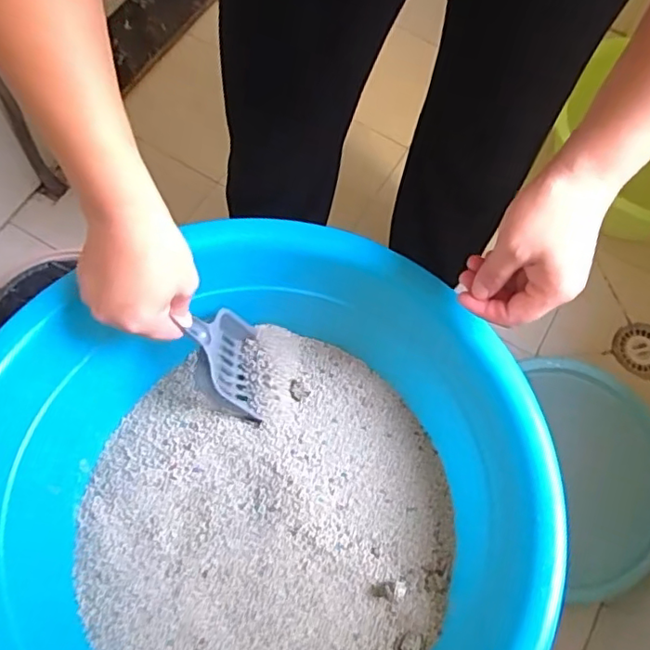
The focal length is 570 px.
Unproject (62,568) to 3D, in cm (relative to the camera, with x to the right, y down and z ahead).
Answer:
(-22.7, 21.3, 49.8)

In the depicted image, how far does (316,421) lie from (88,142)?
1.024 ft

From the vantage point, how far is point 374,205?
3.968 ft

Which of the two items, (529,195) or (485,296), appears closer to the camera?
(529,195)

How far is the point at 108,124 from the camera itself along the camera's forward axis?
0.375m

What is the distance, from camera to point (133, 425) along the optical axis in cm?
56.5

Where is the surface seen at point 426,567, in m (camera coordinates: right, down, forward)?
(0.092, 0.219, 0.497)

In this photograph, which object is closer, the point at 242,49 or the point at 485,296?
the point at 485,296

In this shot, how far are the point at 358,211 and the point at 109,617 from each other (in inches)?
35.12

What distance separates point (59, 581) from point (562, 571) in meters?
0.412

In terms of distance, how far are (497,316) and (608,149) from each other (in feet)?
0.415

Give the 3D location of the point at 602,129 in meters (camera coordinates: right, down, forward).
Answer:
(0.168, -0.118, 0.341)

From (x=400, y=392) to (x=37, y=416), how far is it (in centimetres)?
33.0

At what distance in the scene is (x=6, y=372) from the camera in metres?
0.446

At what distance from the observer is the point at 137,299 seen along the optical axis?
408 millimetres

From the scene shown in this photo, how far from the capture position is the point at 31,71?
13.62 inches

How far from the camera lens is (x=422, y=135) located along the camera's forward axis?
0.784m

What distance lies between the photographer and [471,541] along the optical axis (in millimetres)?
487

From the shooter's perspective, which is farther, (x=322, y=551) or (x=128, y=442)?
(x=128, y=442)

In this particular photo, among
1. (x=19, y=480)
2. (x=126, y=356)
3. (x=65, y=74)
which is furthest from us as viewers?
(x=126, y=356)

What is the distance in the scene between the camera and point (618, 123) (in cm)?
33.6

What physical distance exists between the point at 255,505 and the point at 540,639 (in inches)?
10.29

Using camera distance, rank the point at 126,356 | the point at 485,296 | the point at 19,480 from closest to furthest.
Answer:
the point at 485,296
the point at 19,480
the point at 126,356
